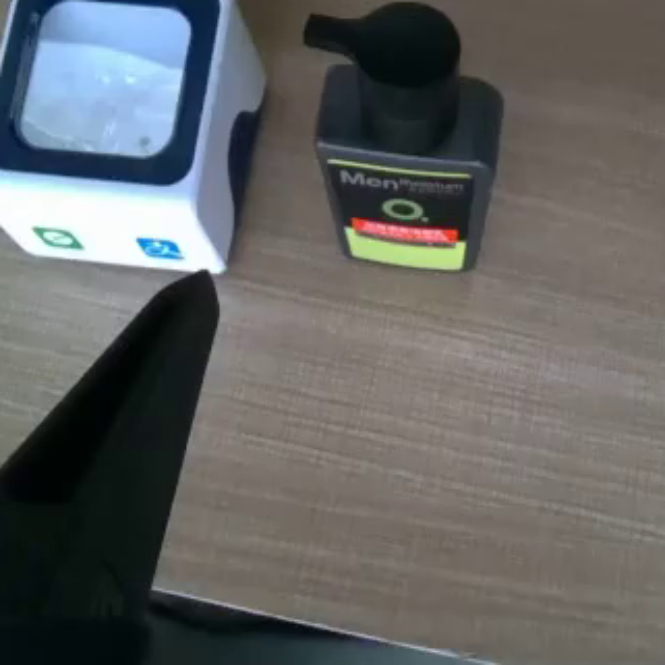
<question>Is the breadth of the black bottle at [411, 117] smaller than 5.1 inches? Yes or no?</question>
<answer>Yes.</answer>
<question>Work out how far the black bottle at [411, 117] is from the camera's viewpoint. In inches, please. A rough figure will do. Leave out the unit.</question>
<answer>8</answer>
